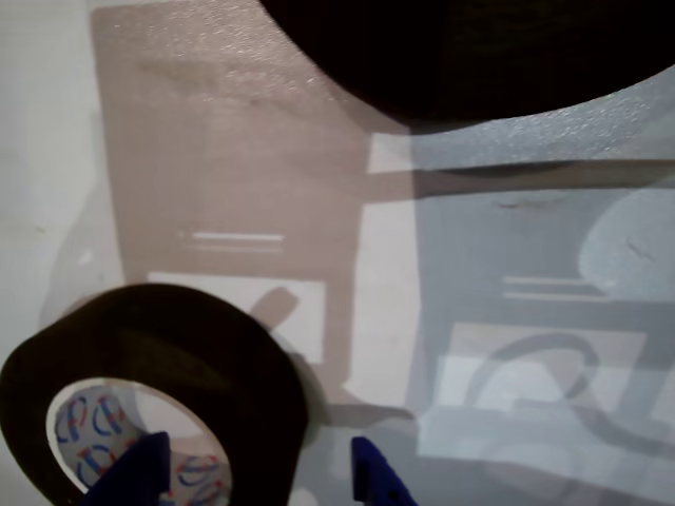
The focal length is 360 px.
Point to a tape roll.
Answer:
(201, 359)

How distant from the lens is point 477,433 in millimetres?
74

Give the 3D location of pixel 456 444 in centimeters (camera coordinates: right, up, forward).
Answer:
(2.5, -3.8, 7.6)

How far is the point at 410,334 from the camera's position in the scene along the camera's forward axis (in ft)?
0.219

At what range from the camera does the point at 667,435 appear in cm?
6.9

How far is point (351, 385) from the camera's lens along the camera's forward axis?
0.245ft

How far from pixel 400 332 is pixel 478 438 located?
29 mm

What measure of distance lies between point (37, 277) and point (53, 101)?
3.8 cm

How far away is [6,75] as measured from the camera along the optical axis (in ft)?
0.194

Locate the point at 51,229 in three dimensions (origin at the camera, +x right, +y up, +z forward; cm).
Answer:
(-5.5, 0.6, 7.0)

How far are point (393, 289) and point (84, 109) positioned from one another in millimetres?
60

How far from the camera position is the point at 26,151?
0.064 m

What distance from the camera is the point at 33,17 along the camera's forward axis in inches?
2.19

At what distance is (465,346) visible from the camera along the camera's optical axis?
0.066 meters

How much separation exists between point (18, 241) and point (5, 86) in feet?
0.097
